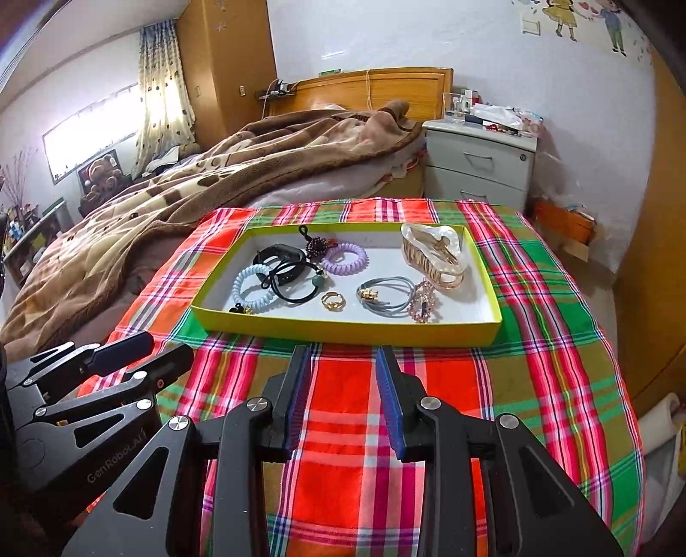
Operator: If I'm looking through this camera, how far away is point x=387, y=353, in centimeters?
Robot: about 11.2 cm
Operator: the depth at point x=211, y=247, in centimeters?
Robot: about 36.0 cm
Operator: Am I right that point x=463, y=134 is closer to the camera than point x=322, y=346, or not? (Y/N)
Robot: N
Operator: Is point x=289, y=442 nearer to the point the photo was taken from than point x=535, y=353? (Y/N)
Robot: Y
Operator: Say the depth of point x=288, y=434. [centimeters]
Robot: about 7.0 cm
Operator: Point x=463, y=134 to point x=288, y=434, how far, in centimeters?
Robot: about 92.6 cm
